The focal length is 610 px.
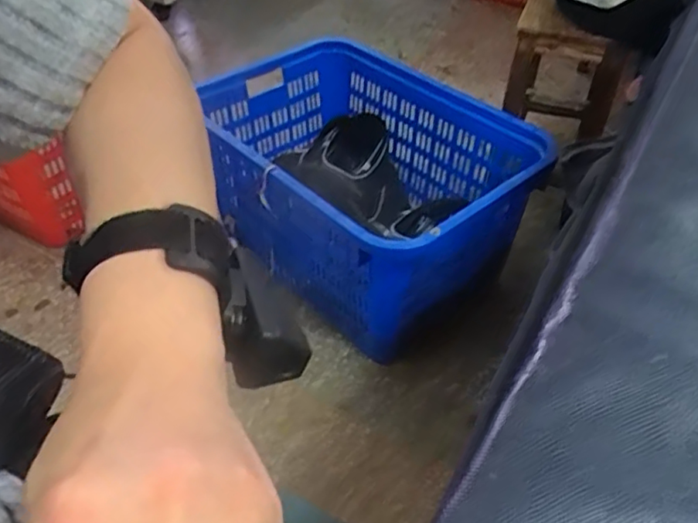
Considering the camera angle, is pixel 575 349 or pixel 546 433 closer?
pixel 546 433

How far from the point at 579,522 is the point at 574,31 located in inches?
41.84

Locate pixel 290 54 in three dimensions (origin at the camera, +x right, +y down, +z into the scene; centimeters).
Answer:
(-13.2, -46.7, 136.5)

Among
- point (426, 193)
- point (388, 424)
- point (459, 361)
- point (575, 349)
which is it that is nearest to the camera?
point (575, 349)

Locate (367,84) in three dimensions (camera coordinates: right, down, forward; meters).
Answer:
(0.042, -0.400, 1.369)

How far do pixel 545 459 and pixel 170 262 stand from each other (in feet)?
0.543

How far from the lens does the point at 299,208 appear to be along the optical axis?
1.021 meters

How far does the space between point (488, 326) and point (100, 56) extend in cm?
99.2

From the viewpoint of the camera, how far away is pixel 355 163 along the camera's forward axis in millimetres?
1315

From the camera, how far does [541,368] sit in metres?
0.265

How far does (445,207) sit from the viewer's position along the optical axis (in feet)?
4.348

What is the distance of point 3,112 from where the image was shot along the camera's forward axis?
0.266 metres

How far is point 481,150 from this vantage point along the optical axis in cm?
120.6

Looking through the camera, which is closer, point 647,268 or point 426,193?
point 647,268

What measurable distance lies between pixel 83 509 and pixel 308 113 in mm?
1330

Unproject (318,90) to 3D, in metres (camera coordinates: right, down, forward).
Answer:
(-0.072, -0.406, 1.441)

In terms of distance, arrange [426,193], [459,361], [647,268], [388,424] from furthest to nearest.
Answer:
[426,193] > [459,361] > [388,424] > [647,268]

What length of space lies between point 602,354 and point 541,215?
1.156m

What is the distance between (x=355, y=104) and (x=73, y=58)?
3.872 ft

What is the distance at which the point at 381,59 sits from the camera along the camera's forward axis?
4.315 feet

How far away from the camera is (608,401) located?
0.253 m

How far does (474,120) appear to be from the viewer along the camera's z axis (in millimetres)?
1179

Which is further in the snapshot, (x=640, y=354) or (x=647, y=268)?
(x=647, y=268)
